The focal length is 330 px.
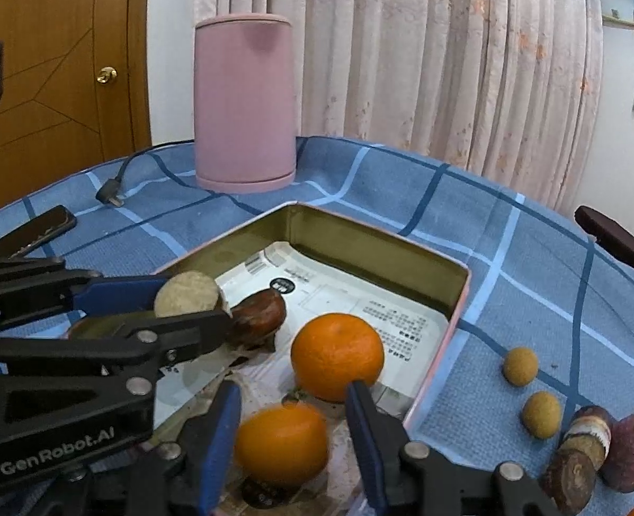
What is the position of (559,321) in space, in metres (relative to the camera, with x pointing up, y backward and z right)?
(-0.047, -0.236, 0.228)

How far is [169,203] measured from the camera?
352 millimetres

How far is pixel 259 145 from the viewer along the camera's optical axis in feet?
1.21

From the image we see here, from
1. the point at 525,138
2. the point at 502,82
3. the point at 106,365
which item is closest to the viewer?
the point at 106,365

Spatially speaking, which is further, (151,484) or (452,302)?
(452,302)

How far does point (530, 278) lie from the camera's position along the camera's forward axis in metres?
0.28

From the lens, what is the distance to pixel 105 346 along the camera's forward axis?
81 mm

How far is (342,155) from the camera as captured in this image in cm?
42.9

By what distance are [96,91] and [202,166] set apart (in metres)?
0.78

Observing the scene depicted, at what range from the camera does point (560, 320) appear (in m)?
0.24

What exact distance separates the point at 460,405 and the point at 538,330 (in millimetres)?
124

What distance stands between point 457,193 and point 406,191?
0.06m

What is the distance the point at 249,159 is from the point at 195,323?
29.4 centimetres

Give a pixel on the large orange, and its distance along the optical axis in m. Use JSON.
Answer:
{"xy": [337, 356], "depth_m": 0.143}

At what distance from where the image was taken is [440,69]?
1.07m

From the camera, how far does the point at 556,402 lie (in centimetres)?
13.9

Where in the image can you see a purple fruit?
(632, 452)

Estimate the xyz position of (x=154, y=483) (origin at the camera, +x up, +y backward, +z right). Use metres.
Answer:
(-0.049, -0.052, -0.036)

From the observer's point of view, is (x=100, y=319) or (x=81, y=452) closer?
(x=81, y=452)
